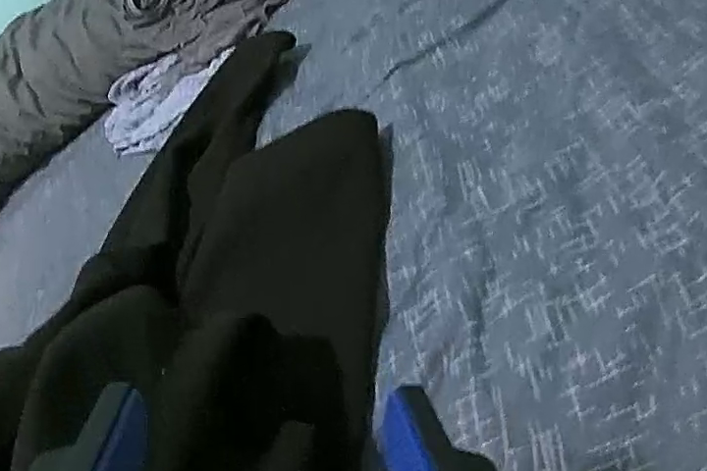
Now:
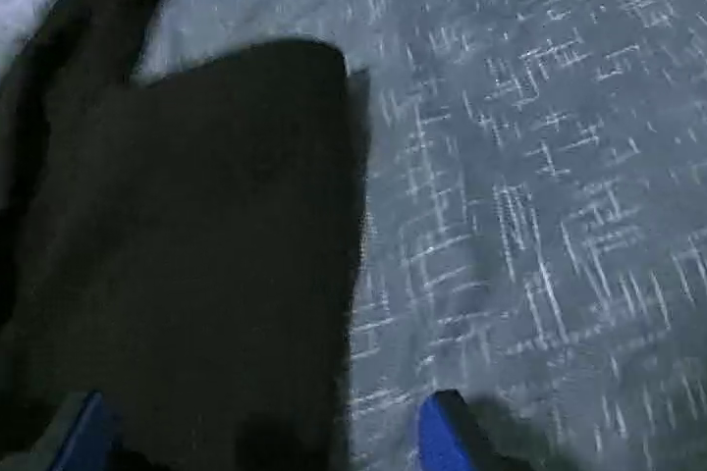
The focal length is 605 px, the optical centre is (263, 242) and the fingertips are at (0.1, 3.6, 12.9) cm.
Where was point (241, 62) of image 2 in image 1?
[315, 127]
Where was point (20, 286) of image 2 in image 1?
[180, 297]
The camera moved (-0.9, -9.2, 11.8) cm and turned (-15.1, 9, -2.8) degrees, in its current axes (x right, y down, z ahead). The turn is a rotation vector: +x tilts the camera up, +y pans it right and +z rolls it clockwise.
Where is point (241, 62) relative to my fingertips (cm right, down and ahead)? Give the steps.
In image 1: (315, 127)
Lens distortion: small
With the camera's turn undone = (315, 127) rotated by (15.1, -9, 2.8) degrees = (230, -50)
Shift in y = -50 - 62 = -112 px
Pixels from centre = -50 - 242 = -292 px
Depth = (focal length * move down - pixels from centre * move ahead) / shift = (605 * (-9.2) - (-292) * 11.8) / (-112) = (-5566 - (-3445.6)) / (-112) = -2120.4 / (-112) = 18.9 cm
Right of the camera: about -0.7 cm
Down from the camera: about -5.8 cm
From the fingertips = (right, down, depth) - fingertips = (-0.7, -5.8, 18.9) - (0.1, 3.6, 12.9) = (-0.8, -9.4, 6.0) cm
Between the fingers? no
